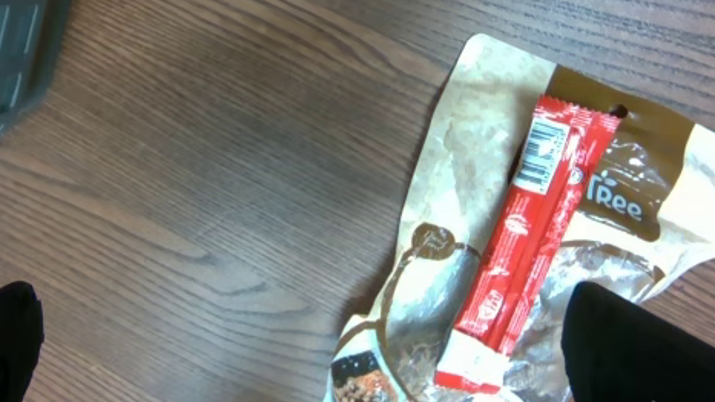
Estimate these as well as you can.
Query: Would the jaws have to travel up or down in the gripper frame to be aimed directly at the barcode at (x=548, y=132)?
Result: down
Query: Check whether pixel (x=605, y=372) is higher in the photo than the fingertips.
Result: no
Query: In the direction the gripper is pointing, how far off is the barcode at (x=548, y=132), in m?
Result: 0.127 m
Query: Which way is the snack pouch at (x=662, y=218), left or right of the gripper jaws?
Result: right
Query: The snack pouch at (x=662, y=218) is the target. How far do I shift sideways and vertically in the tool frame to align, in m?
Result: right: 0.173 m, down: 0.064 m
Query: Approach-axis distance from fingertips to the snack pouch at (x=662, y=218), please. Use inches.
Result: 4.7 in
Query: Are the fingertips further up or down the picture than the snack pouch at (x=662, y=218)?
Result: down
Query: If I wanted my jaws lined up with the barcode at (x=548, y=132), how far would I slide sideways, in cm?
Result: right: 11.4 cm
